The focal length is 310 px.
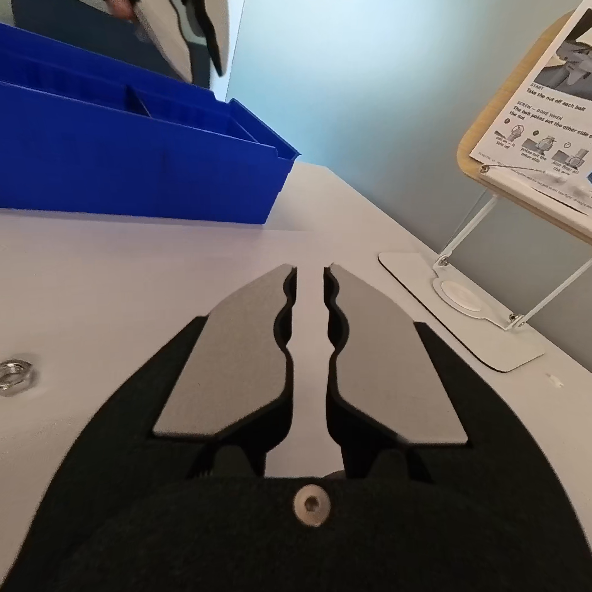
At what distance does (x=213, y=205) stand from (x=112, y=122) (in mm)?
120

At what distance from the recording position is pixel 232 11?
40.86 inches

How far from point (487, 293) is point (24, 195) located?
585 millimetres

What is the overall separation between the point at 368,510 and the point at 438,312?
0.38 meters

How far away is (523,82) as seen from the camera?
388mm

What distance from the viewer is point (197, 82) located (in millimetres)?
991

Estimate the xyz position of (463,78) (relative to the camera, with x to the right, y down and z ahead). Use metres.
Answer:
(0.290, -0.376, 0.508)

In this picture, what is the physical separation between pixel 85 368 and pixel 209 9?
0.28 metres

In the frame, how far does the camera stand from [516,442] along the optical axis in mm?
60

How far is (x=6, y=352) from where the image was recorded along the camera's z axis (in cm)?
18.4

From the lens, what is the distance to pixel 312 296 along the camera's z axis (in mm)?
325

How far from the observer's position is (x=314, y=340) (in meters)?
0.28

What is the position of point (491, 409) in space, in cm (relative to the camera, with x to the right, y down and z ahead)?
(4.3, 2.4, 6.6)

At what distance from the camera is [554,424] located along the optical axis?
29.7 cm

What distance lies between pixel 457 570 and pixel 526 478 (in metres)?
0.02

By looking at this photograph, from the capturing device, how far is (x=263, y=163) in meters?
0.34

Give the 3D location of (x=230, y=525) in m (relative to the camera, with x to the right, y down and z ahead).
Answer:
(-0.009, 0.034, 0.048)
